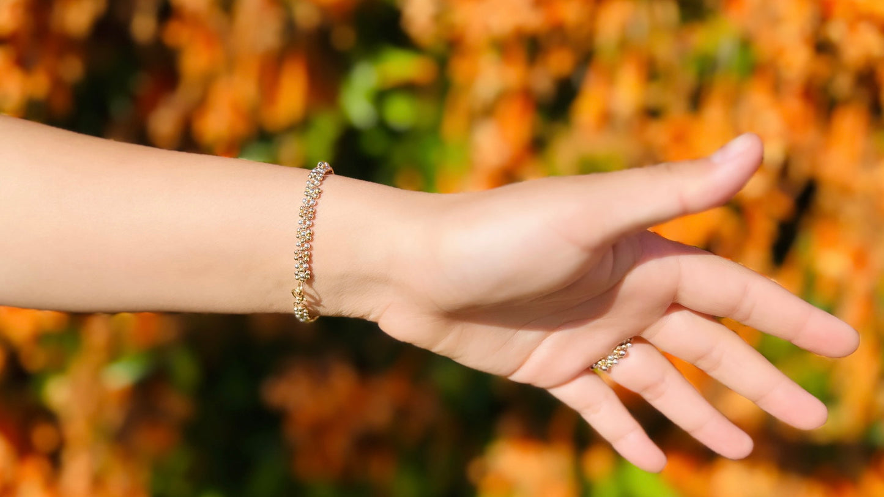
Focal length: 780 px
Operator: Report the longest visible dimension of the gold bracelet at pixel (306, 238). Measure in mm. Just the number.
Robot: 59
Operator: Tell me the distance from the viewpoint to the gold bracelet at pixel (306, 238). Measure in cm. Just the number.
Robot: 29.4
